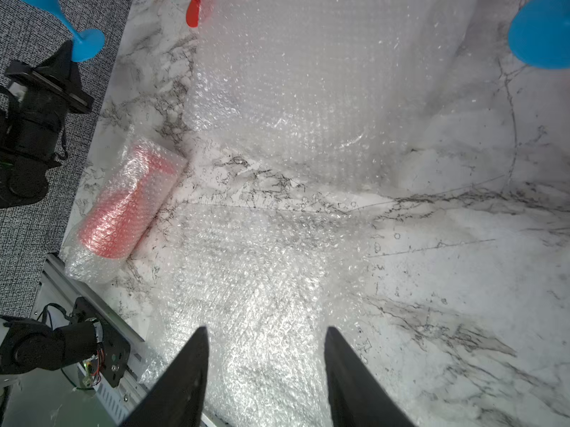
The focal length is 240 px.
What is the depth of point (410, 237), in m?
0.242
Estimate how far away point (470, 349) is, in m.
0.208
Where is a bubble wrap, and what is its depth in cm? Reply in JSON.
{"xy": [101, 241], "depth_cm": 39.2}
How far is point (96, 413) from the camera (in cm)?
43.4
